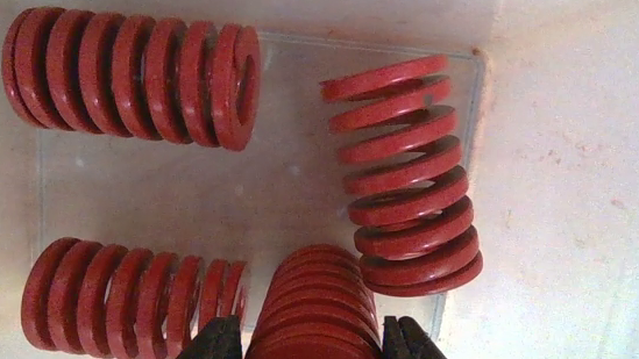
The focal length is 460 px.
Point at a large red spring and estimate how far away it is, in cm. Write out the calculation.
Position in the image: (142, 77)
Edge pixels: (2, 60), (259, 90)
Size in the image = √((259 − 2)² + (90 − 60)²) = 259 px
Physical size ≈ 5.6 cm
Distance from the camera = focal length × physical size ÷ size in the image = 460 × 5.6 ÷ 259 = 9.9 cm
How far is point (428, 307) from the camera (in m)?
0.14
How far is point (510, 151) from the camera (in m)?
0.12
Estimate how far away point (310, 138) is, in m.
0.13
